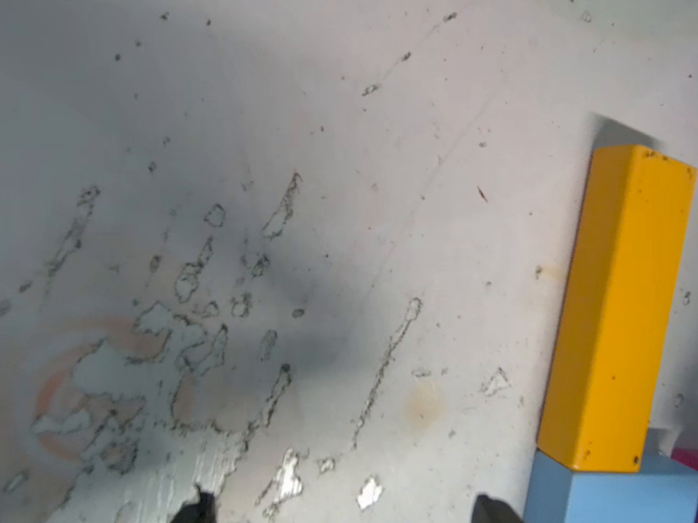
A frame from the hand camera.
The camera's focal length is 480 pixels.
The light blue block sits 95 mm from the gripper's fingertips.
